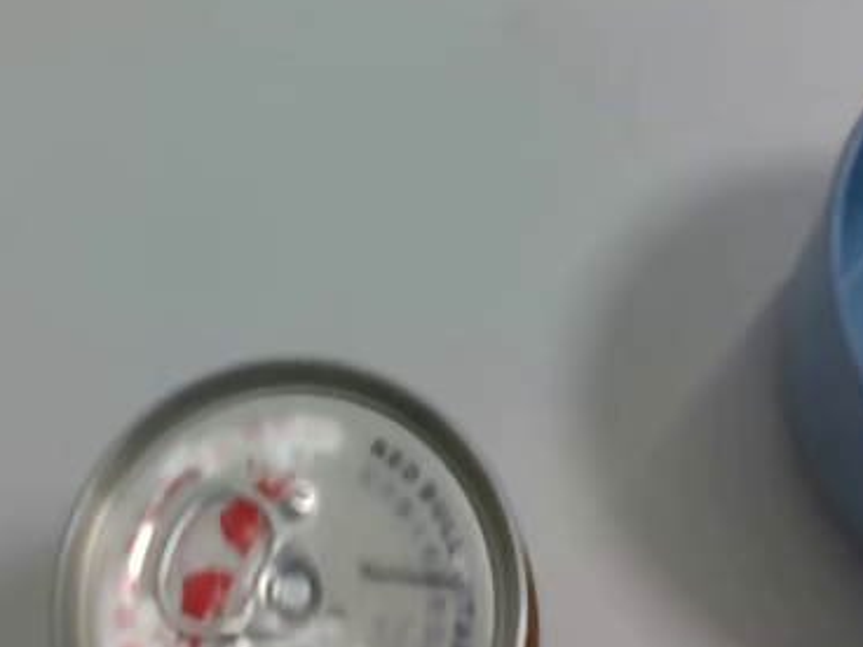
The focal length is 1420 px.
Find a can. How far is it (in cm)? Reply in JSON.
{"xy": [291, 563], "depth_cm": 17.8}
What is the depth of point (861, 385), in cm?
21.9
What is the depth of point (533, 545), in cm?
26.7
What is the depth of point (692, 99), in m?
0.313
